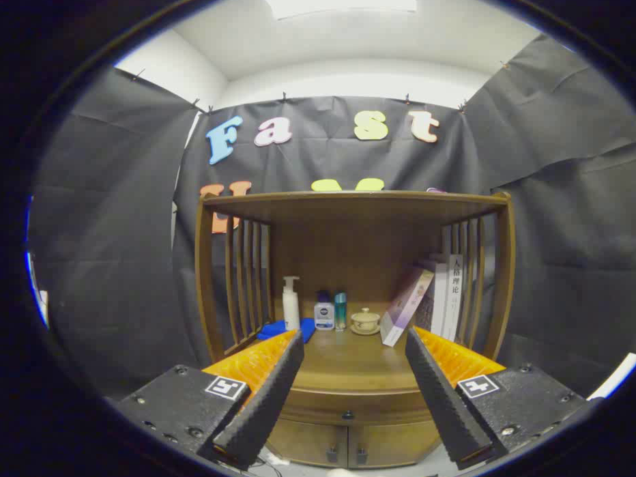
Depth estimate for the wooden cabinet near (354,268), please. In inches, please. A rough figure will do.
26 in
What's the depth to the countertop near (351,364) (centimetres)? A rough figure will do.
41 cm
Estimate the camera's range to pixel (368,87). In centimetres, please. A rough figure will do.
114 cm
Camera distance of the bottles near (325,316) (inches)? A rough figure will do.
25 in
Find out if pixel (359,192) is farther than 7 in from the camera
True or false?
True
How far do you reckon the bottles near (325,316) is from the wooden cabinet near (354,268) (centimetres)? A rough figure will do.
19 cm
